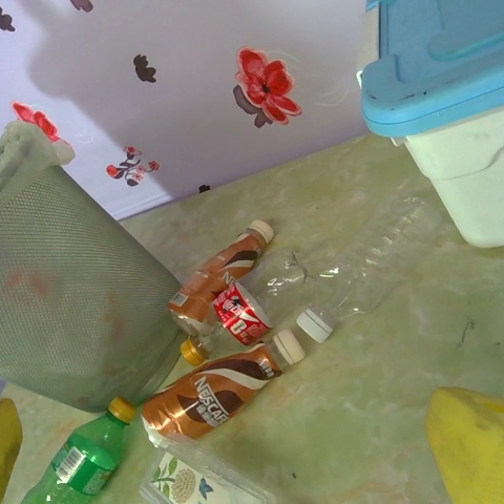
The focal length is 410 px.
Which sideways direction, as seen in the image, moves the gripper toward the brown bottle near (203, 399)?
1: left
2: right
1

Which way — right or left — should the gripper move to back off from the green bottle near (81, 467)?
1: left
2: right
2

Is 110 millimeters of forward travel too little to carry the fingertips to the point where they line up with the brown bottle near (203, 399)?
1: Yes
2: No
1

